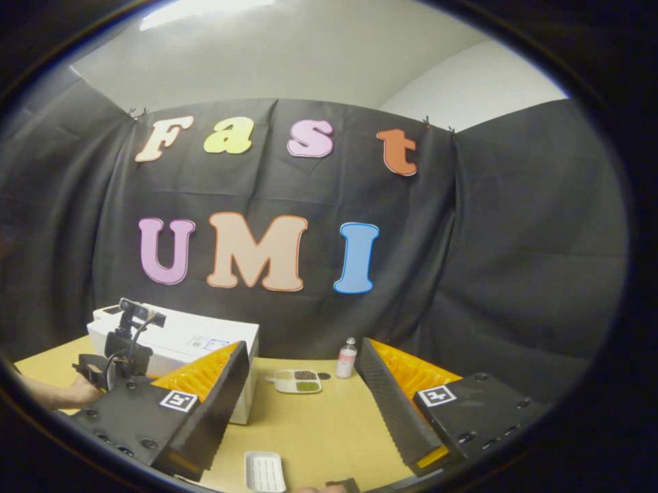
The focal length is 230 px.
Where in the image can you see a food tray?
(297,381)

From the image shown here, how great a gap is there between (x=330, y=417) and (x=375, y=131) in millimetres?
1275

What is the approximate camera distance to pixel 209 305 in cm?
75.7

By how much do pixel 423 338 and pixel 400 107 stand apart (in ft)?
7.024

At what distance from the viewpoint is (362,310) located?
34.55 inches

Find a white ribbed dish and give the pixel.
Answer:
[264, 471]

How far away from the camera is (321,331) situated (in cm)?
85.0

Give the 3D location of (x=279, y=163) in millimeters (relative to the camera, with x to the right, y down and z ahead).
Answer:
(-193, -387, 834)

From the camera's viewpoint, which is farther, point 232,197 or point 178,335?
point 232,197

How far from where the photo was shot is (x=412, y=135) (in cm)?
91.5

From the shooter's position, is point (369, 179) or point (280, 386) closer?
point (280, 386)

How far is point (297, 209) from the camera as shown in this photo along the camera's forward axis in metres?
0.838

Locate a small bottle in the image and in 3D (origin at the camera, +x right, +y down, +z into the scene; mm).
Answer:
(347, 358), at (79, 464, 715)

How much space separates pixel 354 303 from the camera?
877 mm

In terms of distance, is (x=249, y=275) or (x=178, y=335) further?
(x=249, y=275)

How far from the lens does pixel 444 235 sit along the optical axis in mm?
919

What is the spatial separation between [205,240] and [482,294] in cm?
112.0

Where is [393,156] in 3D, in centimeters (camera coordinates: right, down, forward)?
(30.2, -45.6, 89.1)

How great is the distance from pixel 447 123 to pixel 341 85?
125.0 centimetres

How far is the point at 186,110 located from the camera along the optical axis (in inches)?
30.01
